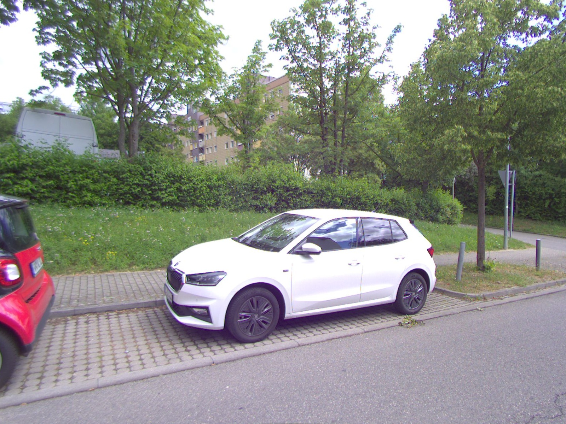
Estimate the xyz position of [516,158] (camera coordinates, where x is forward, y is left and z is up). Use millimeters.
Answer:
(7581, -5193, 1139)

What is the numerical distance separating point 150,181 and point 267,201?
3799mm

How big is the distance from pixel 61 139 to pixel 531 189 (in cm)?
2745

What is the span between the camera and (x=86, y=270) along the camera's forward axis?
636cm

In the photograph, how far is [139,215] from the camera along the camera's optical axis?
875 cm

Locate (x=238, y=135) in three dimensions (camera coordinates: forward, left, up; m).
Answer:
(12.83, 1.61, 2.70)

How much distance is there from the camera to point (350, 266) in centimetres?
447

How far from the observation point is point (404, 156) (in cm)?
825

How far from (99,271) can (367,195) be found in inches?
432

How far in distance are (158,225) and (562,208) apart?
2649cm

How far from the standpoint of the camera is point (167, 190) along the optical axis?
10283mm

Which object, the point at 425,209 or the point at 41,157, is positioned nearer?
the point at 41,157

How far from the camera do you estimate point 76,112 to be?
10.4 m

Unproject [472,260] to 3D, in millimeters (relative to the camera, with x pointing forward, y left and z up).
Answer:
(8541, -4746, -1176)

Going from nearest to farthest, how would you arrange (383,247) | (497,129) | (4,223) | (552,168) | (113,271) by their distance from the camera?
(4,223) < (383,247) < (113,271) < (497,129) < (552,168)

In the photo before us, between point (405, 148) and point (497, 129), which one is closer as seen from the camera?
point (497, 129)

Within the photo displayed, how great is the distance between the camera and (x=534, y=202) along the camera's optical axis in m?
24.2

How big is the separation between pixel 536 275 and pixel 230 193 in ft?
28.2

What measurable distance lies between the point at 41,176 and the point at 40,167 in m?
0.19

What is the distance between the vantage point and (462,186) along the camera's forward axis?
2936 cm

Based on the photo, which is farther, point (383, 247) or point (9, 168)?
point (9, 168)

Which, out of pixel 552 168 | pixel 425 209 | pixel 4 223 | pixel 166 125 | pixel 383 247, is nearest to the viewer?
pixel 4 223

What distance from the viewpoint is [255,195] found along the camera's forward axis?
39.6 feet
